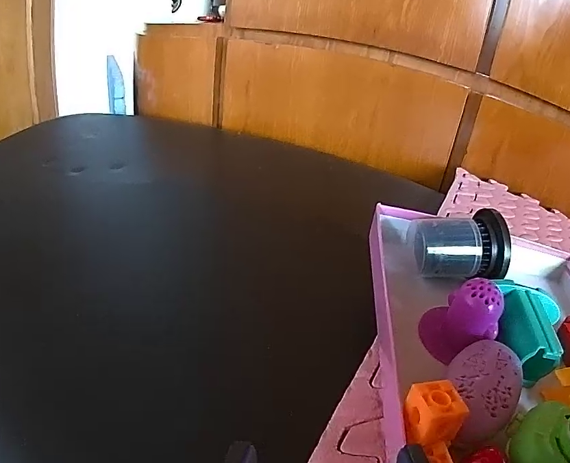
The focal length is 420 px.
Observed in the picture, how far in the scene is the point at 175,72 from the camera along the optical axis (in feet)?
2.290

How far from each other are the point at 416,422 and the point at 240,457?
8.6cm

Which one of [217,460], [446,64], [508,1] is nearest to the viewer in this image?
[217,460]

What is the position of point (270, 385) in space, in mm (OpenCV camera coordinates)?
(-9, 88, 231)

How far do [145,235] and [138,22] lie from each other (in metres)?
0.658

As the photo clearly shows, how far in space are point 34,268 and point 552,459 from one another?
0.394 m

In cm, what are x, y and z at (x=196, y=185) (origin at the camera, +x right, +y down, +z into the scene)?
(-9.9, -5.5, 46.9)

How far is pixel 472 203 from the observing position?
1.409 ft

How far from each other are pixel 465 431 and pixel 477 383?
0.085ft

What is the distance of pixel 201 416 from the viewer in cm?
20.9

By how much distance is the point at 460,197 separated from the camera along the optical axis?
439 millimetres

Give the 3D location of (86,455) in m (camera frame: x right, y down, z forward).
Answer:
(-0.109, 0.110, 0.183)

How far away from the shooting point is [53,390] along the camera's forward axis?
0.219 m

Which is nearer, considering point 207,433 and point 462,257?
point 207,433

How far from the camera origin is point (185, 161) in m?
0.532

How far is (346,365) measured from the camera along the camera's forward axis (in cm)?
24.7

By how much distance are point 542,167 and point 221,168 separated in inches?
15.96

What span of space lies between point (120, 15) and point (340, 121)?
3.825ft

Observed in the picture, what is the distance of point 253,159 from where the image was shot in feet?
1.799

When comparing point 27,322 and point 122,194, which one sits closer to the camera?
point 27,322

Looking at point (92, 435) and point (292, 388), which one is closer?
point (92, 435)

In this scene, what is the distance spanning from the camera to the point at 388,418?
0.550ft

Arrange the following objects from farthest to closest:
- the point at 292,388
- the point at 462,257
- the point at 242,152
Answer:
the point at 242,152, the point at 462,257, the point at 292,388
